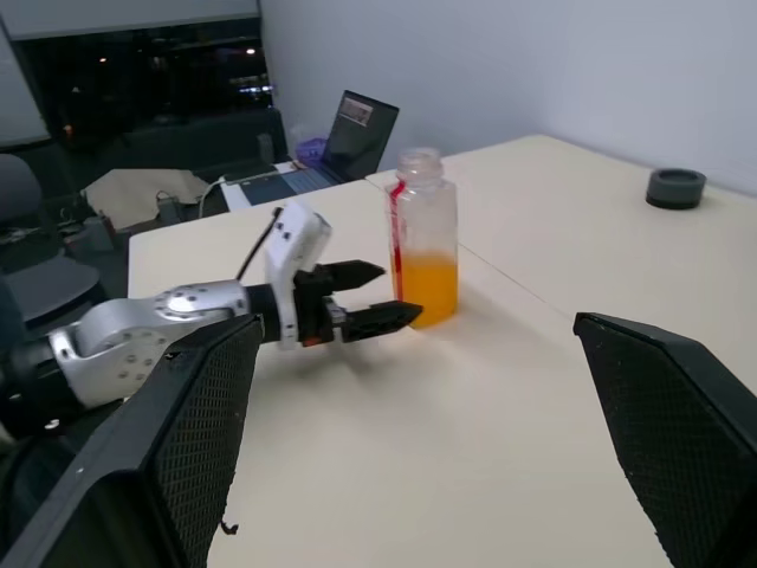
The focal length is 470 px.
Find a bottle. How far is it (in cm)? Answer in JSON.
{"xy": [424, 200], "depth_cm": 37.1}
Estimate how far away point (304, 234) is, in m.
0.316
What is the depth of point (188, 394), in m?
0.067
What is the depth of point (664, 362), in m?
0.073
